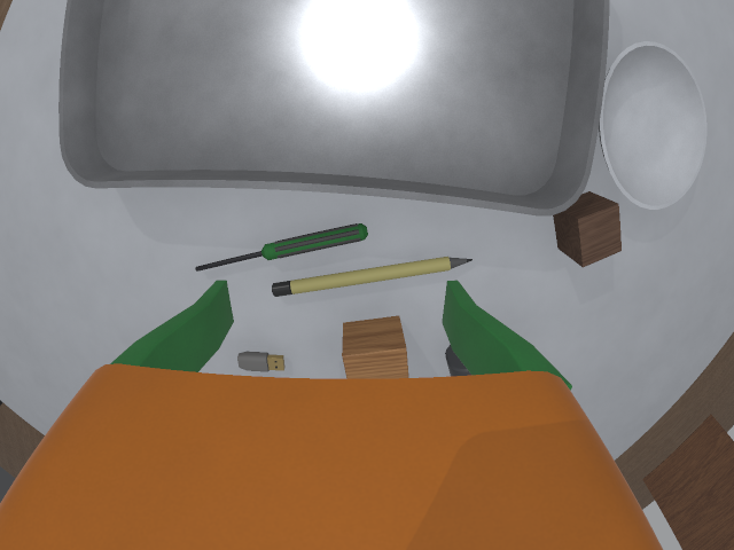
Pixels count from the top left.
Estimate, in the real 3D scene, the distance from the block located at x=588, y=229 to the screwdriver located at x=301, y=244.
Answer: About 17.9 centimeters.
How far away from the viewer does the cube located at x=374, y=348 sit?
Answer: About 21.8 centimeters.
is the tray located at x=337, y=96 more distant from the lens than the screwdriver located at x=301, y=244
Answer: Nope.
